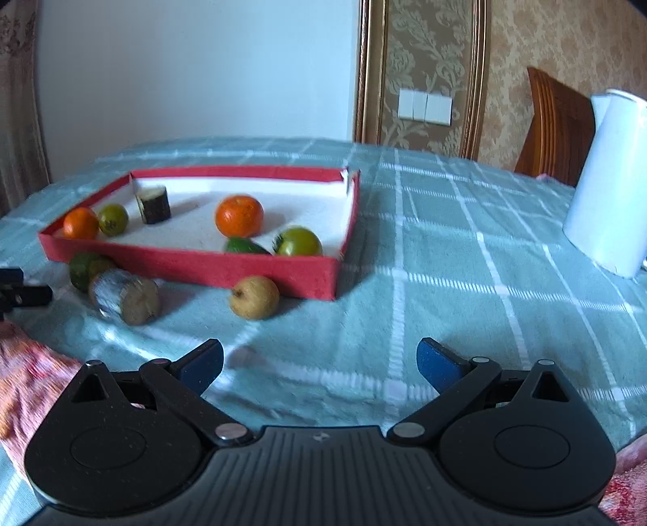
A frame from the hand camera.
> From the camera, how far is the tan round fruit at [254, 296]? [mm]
174
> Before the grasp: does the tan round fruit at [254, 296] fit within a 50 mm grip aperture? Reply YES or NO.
YES
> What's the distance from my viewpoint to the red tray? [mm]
337
